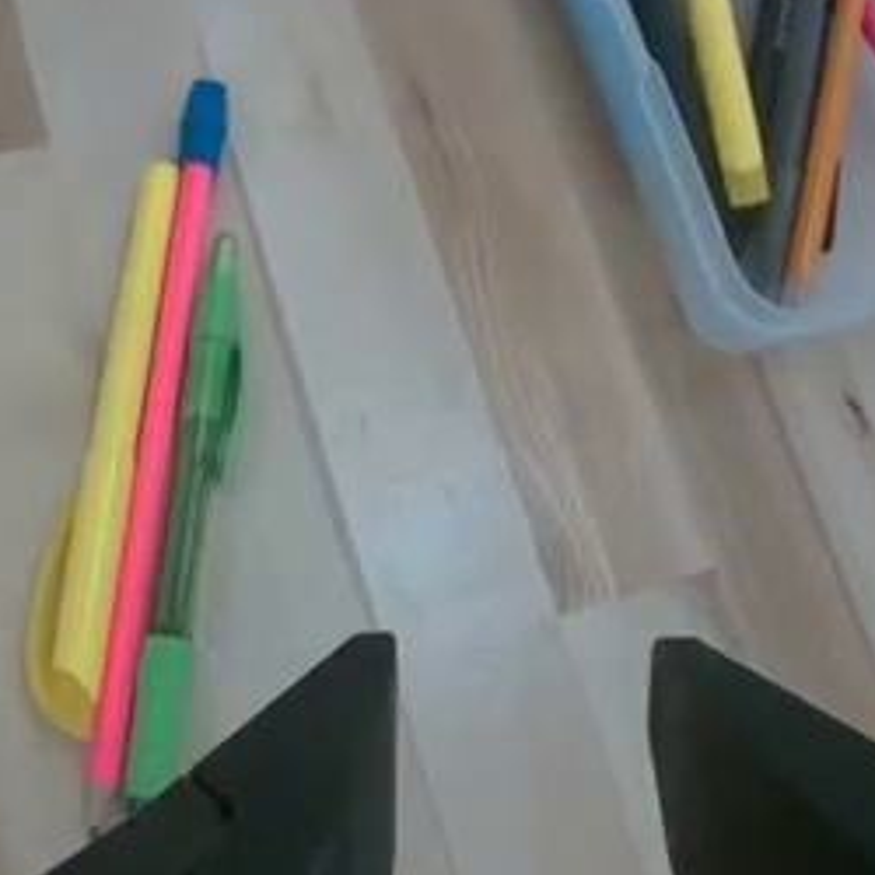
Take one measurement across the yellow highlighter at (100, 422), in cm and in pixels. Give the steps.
Physical span ~ 12.4 cm
Edges: (53, 724), (136, 202)
Span in the image = sqrt((136 - 53)**2 + (724 - 202)**2) = 529 px
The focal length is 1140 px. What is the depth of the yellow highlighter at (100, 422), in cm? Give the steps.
Distance = focal length * physical span / span in the image = 1140 * 12.4 / 529 = 26.7 cm
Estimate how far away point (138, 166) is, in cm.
28.4
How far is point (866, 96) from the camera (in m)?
0.336
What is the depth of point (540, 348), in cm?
29.6
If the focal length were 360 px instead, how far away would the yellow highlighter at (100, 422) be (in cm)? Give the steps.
Distance = focal length * physical span / span in the image = 360 * 12.4 / 529 = 8.4 cm
